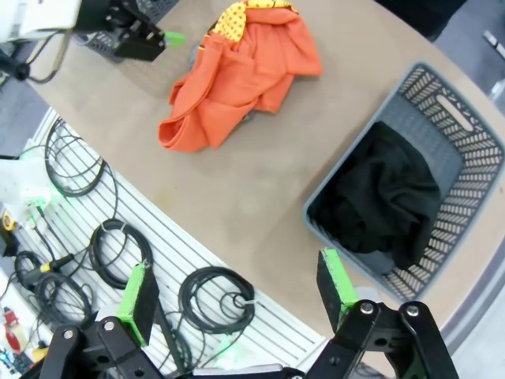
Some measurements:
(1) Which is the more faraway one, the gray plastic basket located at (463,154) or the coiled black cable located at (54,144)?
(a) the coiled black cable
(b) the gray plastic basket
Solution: a
